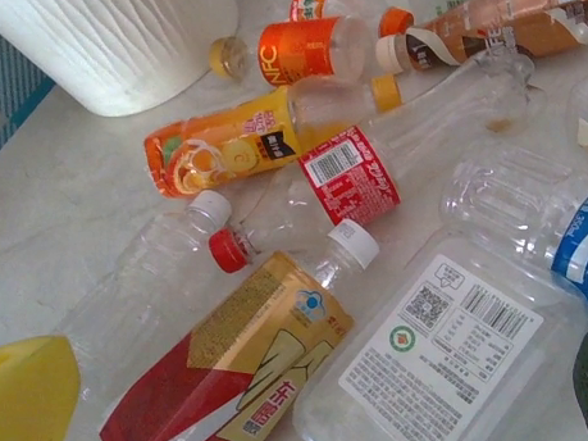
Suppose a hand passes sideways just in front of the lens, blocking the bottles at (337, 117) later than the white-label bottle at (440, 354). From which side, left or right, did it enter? right
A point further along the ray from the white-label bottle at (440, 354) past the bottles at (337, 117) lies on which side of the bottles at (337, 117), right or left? left
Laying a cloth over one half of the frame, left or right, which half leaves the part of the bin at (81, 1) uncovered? right
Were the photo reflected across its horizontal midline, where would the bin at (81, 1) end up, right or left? left
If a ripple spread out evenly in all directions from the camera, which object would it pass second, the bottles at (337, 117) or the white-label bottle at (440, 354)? the bottles
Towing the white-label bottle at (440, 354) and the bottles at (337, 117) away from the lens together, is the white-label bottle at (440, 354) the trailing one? yes
